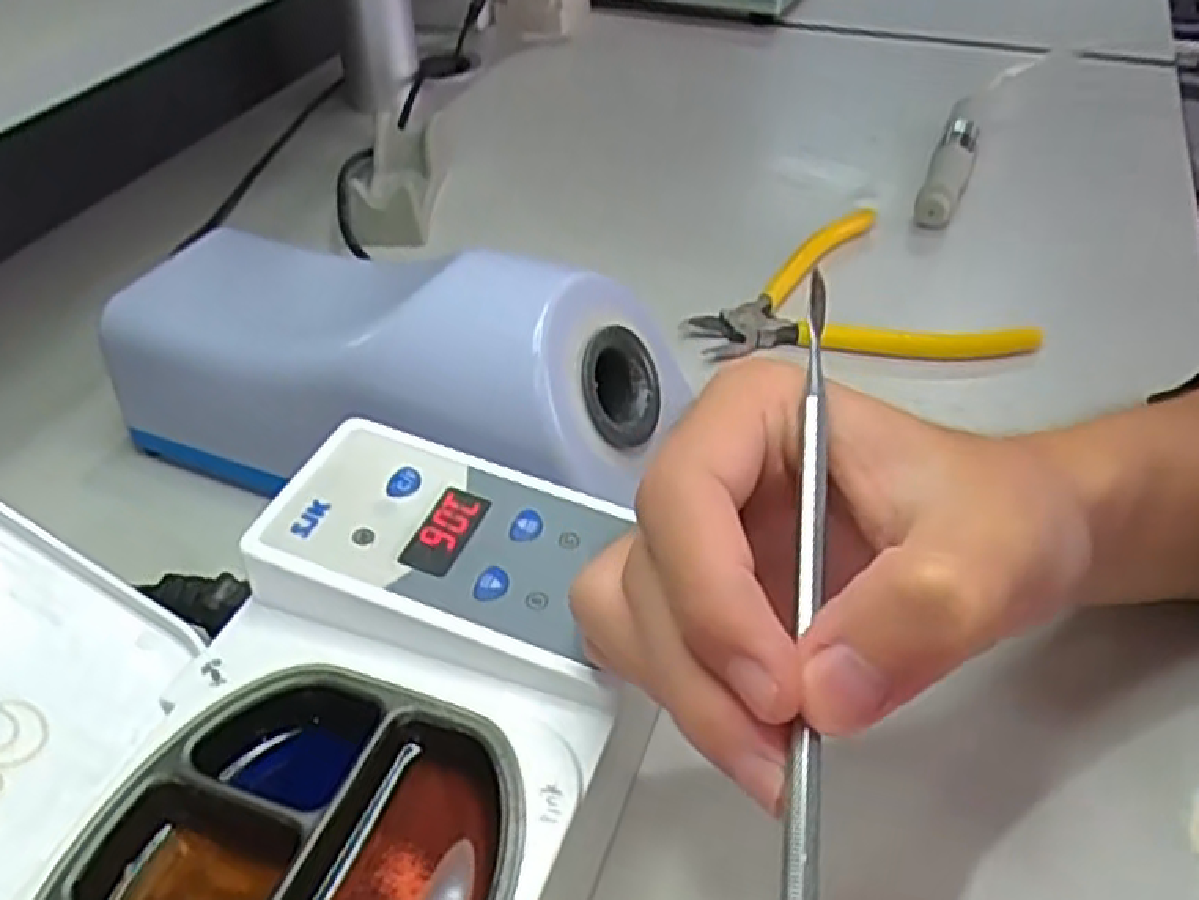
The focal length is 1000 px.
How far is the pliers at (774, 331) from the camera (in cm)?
47.9
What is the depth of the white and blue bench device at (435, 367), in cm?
35.4
